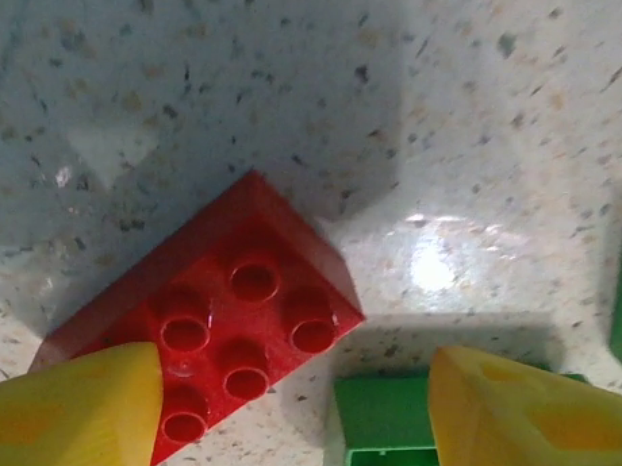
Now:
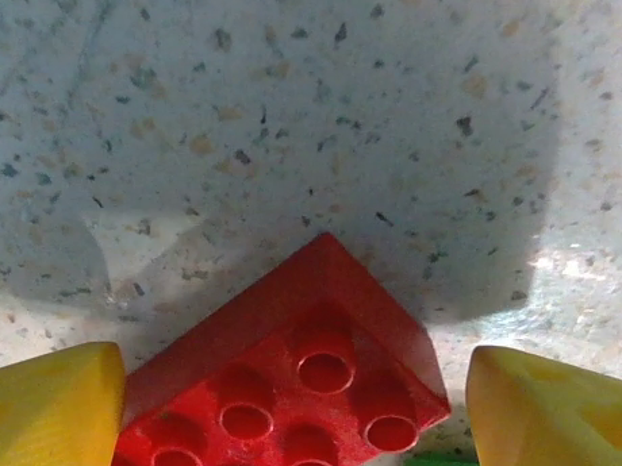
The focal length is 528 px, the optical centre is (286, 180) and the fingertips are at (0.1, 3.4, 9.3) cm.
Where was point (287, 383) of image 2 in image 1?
[221, 297]
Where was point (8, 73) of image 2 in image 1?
out of view
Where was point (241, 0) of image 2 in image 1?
out of view
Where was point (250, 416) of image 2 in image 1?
[188, 331]
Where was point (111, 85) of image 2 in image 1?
[44, 49]
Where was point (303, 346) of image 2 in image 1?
[234, 261]
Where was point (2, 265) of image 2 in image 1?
out of view
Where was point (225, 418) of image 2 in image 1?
[165, 332]
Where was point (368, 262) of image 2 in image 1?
[289, 200]
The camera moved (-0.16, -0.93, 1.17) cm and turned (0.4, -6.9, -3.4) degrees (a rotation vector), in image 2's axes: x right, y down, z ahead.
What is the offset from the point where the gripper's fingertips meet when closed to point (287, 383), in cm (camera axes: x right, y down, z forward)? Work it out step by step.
Same point in image 1: (221, 297)
Lens distortion: small
With the camera's turn undone = (221, 297) rotated by (-0.4, 6.9, 3.4) degrees = (278, 298)
Shift in y = 298 - 383 = -85 px
Pixels from centre = 298 - 180 = 118 px
Depth = (focal length * move down - pixels from centre * move ahead) / shift = (528 * (-0.93) - 118 * 1.17) / (-85) = (-491.04 - 138.06) / (-85) = -629.1 / (-85) = 7.4 cm
Right of the camera = (x - centre x) * depth / focal length = (287 - 286) * 7.4 / 528 = 0.0 cm
Down from the camera = (y - centre y) * depth / focal length = (383 - 180) * 7.4 / 528 = 2.8 cm
From the fingertips = (right, down, depth) - fingertips = (0.0, 2.8, 7.4) - (0.1, 3.4, 9.3) = (-0.1, -0.6, -1.9) cm
If I closed now, would that point be between the fingertips? maybe
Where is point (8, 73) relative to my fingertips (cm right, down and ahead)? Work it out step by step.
Same point in image 1: out of view, so can't triangulate
Depth by eye: about 8.5 cm
Right of the camera = (x - centre x) * depth / focal length = (8 - 286) * 8.5 / 528 = -4.5 cm
Down from the camera = (y - centre y) * depth / focal length = (73 - 180) * 8.5 / 528 = -1.7 cm
From the fingertips = (right, down, depth) - fingertips = (-4.5, -1.7, 8.5) - (0.1, 3.4, 9.3) = (-4.6, -5.1, -0.8) cm
If I closed now, would that point be between the fingertips? no
